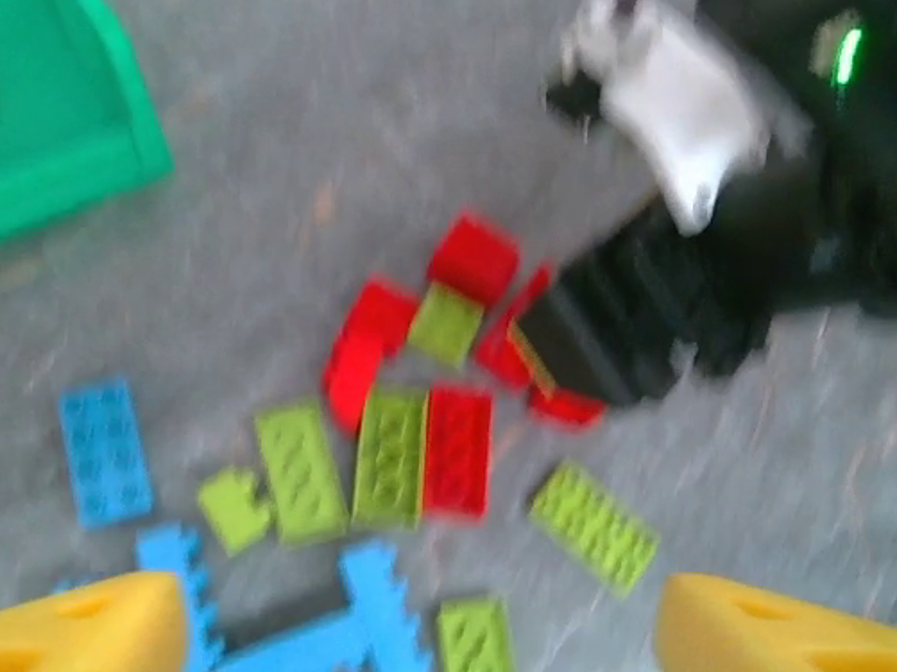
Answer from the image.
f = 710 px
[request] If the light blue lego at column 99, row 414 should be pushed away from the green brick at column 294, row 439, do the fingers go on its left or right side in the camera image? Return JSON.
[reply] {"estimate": "right"}
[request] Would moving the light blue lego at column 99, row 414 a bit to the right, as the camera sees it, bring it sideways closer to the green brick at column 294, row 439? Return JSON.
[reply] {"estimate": "yes"}
